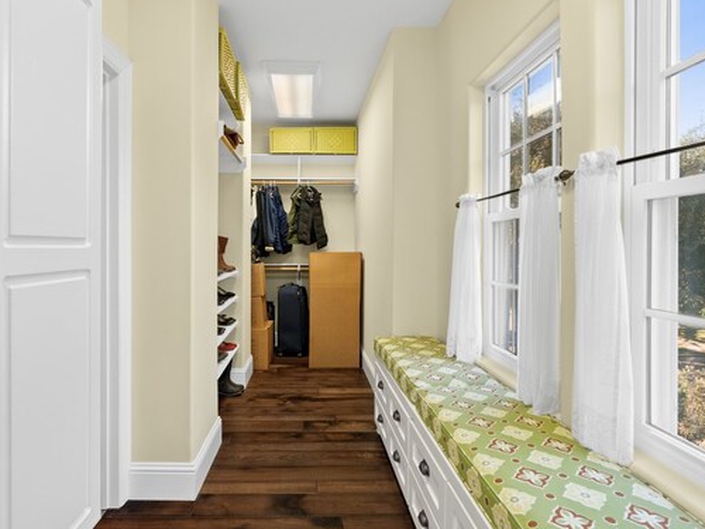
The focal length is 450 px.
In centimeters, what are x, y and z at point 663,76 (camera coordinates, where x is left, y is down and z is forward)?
(-84, -51, 123)

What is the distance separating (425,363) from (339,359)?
2.18 meters

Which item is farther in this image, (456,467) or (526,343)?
(526,343)

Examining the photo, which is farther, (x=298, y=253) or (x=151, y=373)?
(x=298, y=253)

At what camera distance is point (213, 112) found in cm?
244

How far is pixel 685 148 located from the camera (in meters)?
1.02

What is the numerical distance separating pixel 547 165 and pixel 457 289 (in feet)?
2.55

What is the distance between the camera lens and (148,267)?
2.04 metres

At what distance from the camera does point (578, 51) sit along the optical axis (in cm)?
140

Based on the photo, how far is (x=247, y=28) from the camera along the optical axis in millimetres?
2898

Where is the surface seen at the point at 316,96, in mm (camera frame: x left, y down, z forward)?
(334, -1546, 4108)

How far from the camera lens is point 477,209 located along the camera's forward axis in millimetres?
2365

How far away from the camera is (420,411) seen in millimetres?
1807

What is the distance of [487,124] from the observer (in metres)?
2.40

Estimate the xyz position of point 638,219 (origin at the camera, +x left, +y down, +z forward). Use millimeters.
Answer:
(-803, -128, 1283)

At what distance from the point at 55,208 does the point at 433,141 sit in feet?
8.03

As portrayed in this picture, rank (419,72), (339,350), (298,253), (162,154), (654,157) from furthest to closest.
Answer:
(298,253)
(339,350)
(419,72)
(162,154)
(654,157)

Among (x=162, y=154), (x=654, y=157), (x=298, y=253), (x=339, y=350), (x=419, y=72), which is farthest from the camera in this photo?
(x=298, y=253)

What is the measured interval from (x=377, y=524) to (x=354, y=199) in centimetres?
383

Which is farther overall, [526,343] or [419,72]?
[419,72]

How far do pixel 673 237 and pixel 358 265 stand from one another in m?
3.21

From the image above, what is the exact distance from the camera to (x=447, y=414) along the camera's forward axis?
5.26ft

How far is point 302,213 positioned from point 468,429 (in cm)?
376
